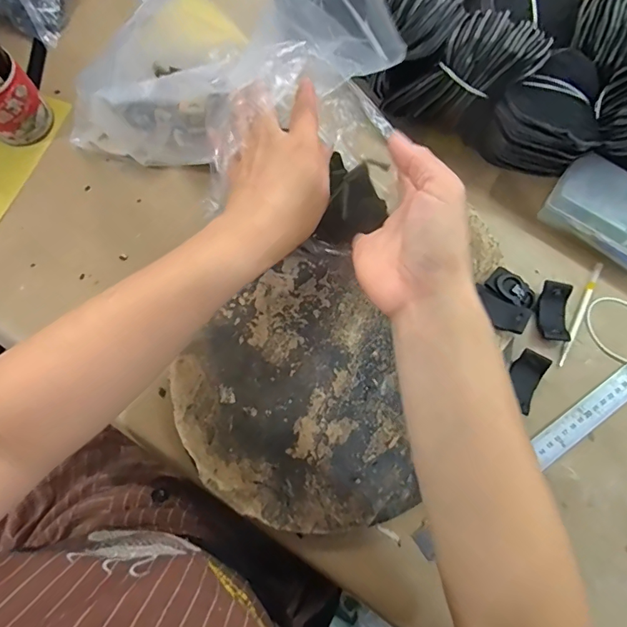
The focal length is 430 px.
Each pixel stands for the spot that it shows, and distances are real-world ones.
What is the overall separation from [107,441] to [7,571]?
0.752ft

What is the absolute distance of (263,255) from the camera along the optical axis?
0.29 meters

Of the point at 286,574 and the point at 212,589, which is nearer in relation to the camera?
the point at 212,589

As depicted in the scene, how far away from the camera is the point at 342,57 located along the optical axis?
334mm

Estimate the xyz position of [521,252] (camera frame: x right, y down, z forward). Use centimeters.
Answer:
(21.2, -6.2, 44.0)

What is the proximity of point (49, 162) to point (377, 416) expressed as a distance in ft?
1.39

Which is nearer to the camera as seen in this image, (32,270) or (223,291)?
(223,291)

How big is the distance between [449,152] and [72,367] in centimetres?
41.0

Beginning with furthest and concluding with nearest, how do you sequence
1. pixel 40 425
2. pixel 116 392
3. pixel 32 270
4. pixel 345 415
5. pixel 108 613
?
pixel 32 270, pixel 345 415, pixel 116 392, pixel 40 425, pixel 108 613

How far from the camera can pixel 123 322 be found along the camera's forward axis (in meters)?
0.27

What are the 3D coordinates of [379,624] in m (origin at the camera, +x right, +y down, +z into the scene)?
(0.136, 0.644, 0.892)

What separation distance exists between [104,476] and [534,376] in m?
0.42

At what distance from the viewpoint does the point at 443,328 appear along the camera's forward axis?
0.772 ft

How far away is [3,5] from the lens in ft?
1.56

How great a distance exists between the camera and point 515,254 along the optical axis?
0.44m

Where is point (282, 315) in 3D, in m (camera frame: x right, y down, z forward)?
(-0.029, 0.002, 0.401)

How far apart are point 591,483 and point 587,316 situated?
15.3 centimetres

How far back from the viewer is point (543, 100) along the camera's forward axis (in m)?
0.40

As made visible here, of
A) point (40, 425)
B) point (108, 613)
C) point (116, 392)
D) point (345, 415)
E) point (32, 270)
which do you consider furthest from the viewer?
point (32, 270)

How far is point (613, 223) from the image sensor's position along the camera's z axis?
0.40 m

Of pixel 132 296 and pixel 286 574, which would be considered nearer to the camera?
pixel 132 296

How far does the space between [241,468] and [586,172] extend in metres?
0.42

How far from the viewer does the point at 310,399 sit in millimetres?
379
